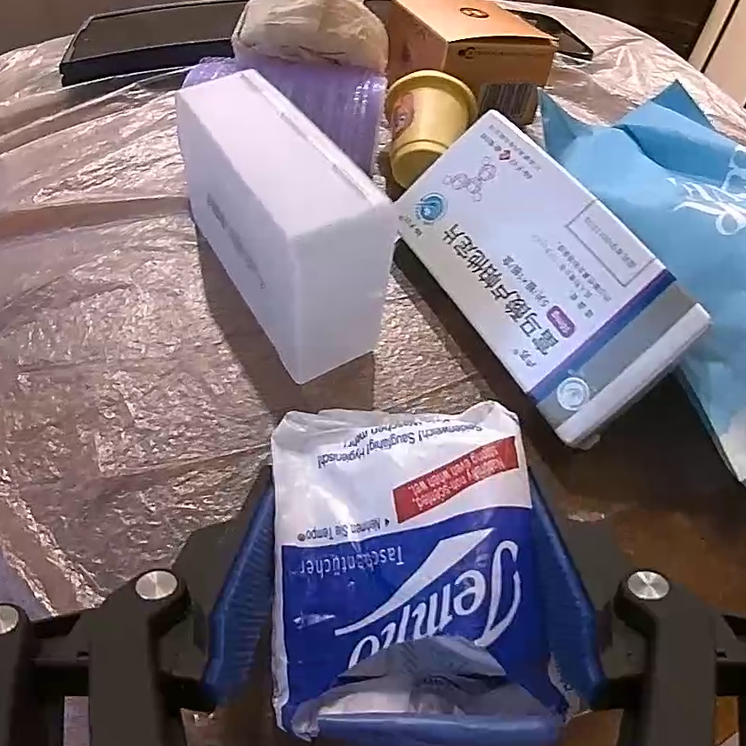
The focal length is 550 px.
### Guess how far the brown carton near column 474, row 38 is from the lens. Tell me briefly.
The camera is 19.2 centimeters from the brown carton near column 474, row 38.

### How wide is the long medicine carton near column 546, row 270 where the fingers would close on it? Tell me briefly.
Something like 5.0 centimeters.

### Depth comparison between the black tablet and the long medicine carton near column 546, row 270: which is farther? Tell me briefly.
The black tablet is the farther one.

